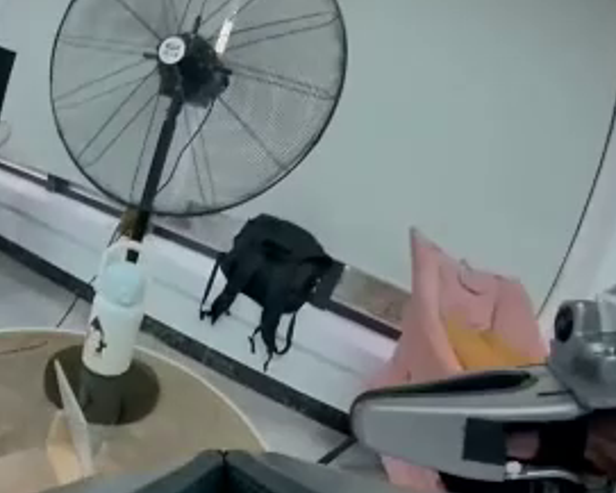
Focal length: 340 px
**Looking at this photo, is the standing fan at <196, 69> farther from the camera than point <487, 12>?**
no

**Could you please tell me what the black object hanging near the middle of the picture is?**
It looks like a black backpack with dangling straps.

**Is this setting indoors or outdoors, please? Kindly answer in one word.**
Indoors

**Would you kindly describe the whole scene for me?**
The tilted view shows an indoor space with a large black fan at the upper left, in front of a pale wall or board. A light-coloured bottle with a handle stands at the lower left, and a black bag with straps hangs near the centre. On the right are a pink item with something yellow in it and a grey mechanical device in the foreground.

